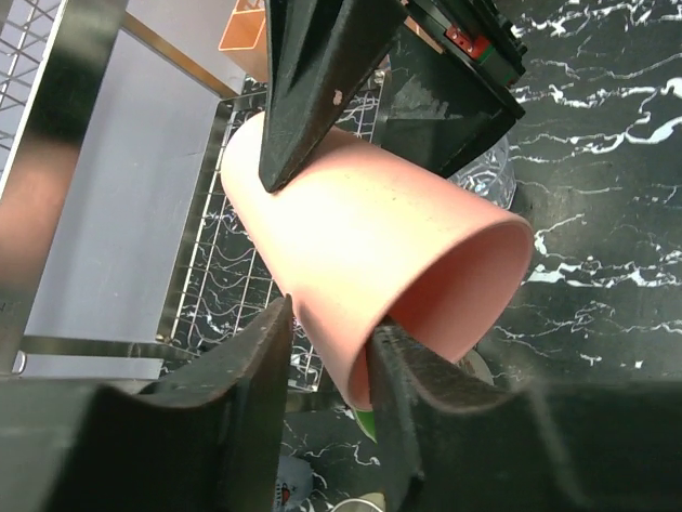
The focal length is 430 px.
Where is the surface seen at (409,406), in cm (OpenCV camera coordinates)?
(1.1, 2.5, 6.9)

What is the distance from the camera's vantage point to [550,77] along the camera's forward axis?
1.502ft

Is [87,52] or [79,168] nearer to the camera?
[87,52]

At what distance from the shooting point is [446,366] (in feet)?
0.296

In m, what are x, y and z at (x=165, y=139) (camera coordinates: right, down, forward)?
(-0.275, -0.183, 0.657)

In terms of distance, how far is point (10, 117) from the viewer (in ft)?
1.543

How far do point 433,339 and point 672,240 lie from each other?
0.314 metres

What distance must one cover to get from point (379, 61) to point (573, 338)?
344 mm

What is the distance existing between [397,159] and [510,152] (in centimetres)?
34.7

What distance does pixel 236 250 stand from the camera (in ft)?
2.106

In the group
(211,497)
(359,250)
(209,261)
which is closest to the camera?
(211,497)

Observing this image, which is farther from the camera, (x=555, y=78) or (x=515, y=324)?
(x=555, y=78)

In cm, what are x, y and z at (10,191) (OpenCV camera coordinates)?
(-17.0, -3.3, 21.3)

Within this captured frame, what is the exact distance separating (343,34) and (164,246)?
617mm

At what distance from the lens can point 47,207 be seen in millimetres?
227

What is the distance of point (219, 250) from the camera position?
661 mm

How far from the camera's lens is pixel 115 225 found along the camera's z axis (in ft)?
1.996

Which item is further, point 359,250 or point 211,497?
point 359,250

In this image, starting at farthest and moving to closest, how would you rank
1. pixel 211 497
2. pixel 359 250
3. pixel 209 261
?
pixel 209 261, pixel 359 250, pixel 211 497

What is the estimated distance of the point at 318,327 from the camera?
13.7cm

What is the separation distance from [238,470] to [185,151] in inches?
27.11

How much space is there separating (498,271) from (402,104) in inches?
4.12

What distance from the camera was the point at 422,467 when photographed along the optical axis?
0.198ft
